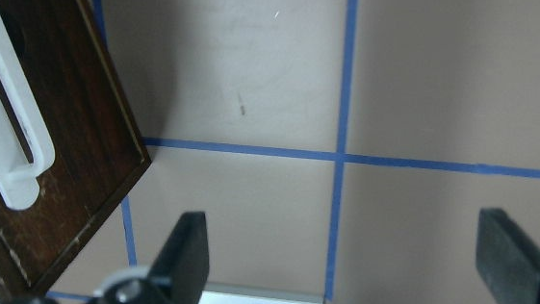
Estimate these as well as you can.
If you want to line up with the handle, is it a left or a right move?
left
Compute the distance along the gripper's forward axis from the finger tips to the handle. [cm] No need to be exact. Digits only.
13
